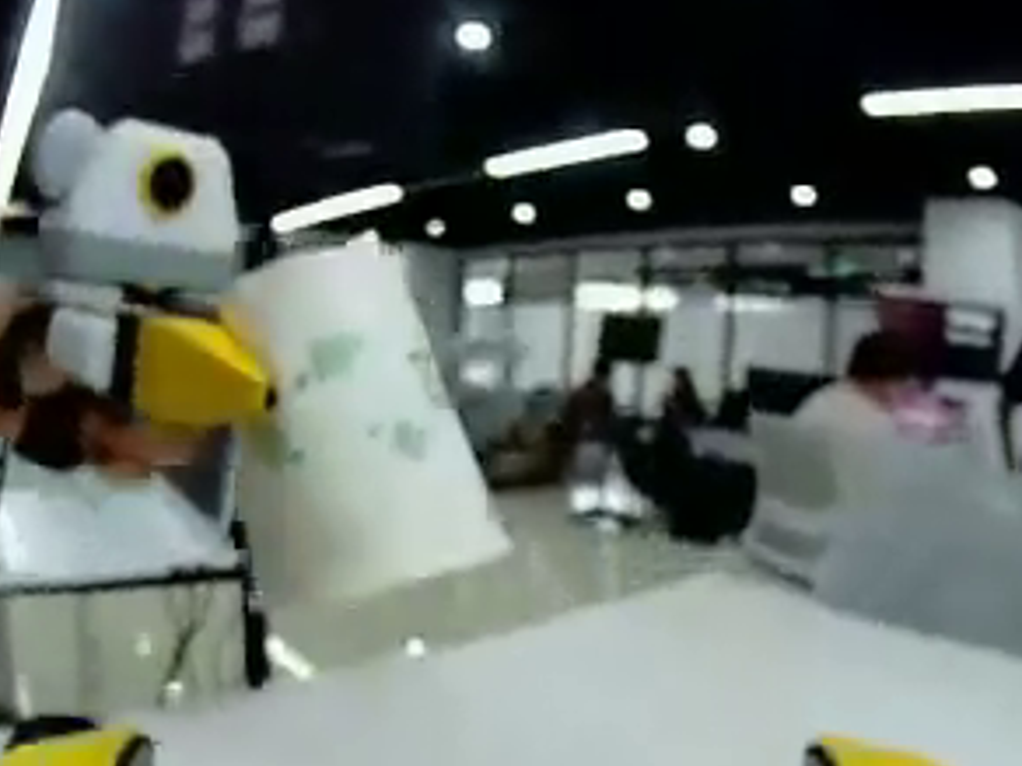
check: width of the paper cup at [365, 498] < 10cm?

Yes

